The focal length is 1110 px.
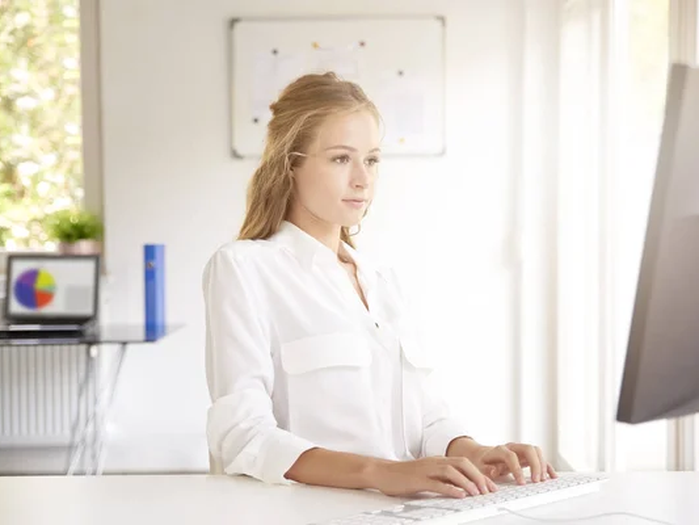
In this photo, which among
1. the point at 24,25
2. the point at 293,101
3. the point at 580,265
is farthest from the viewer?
the point at 24,25

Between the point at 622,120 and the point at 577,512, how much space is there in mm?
2714

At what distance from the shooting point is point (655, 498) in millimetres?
1337

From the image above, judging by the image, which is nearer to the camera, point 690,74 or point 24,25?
point 690,74

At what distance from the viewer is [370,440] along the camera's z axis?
1.69 metres

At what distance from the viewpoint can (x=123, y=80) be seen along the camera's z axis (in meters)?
5.07

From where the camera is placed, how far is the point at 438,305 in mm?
5059

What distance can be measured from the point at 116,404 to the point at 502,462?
3.93m

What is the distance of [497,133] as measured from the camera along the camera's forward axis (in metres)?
5.00

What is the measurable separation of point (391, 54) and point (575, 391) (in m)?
1.70

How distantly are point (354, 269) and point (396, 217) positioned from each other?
127 inches

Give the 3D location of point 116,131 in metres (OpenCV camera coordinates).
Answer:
(-1.07, -0.60, 5.09)

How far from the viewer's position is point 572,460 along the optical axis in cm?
458

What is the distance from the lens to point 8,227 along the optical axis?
5.34 meters

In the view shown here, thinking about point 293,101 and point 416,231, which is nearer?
point 293,101

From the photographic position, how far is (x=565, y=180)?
15.3 ft

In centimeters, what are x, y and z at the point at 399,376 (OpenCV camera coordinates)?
(8, 18, 175)

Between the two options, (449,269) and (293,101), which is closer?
(293,101)

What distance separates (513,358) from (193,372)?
1475mm

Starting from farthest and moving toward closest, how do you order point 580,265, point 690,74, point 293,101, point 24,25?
point 24,25 > point 580,265 > point 293,101 > point 690,74

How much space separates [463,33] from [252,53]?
0.96 metres

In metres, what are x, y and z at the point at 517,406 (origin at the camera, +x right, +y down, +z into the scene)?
(0.76, 0.65, 5.02)

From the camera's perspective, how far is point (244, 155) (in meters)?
5.05
